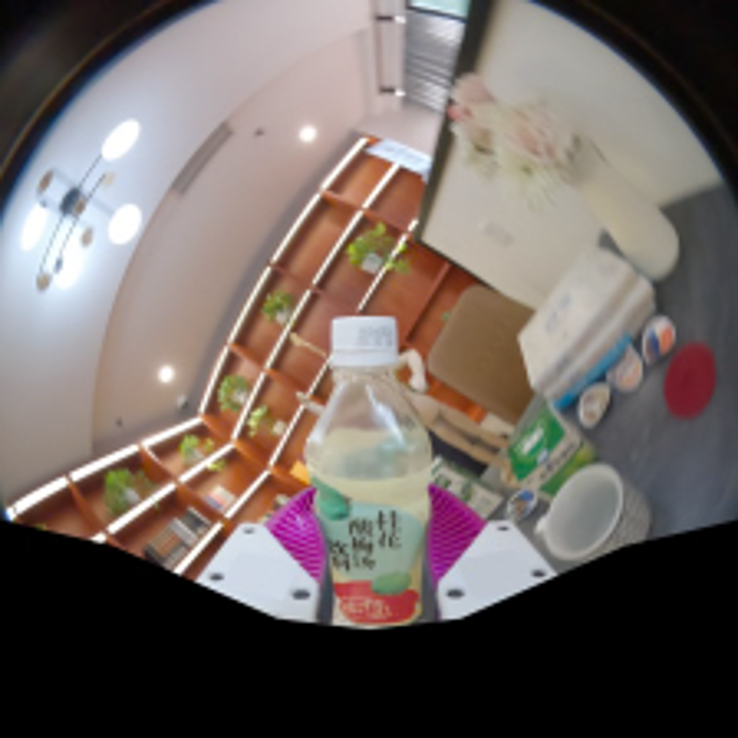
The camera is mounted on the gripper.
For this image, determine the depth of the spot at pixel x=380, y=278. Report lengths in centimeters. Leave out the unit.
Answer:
230.3
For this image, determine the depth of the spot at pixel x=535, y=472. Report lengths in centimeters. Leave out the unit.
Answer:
26.5
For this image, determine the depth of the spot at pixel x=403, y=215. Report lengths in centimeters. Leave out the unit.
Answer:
219.6
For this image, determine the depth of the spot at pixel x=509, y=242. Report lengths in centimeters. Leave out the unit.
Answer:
75.8
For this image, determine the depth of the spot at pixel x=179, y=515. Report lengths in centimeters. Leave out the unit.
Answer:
151.0
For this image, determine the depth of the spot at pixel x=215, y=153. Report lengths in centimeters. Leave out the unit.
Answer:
108.9
